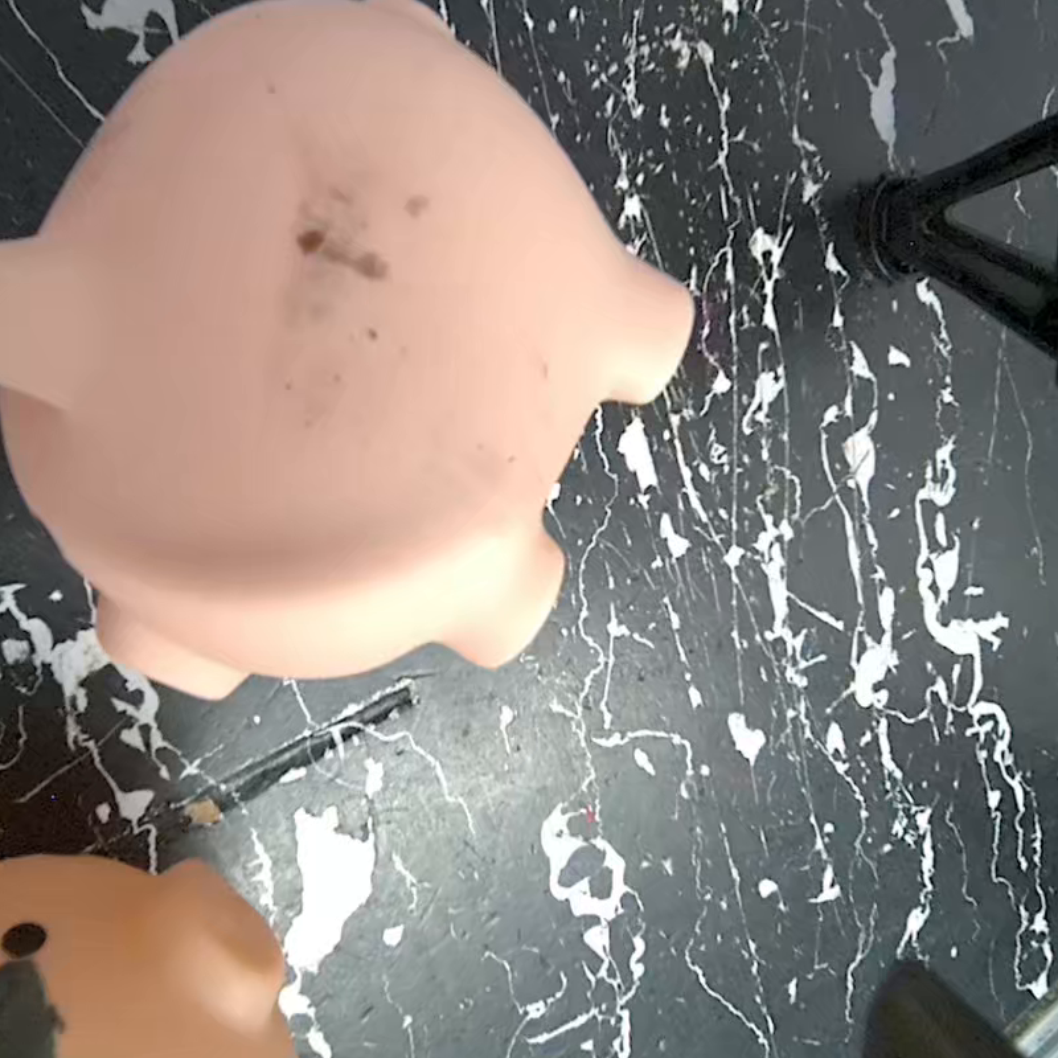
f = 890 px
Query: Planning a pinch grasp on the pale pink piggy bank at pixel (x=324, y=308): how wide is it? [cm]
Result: That'd be about 9.5 cm.
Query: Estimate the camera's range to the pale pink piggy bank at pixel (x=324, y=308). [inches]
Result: Depth: 4.9 in.
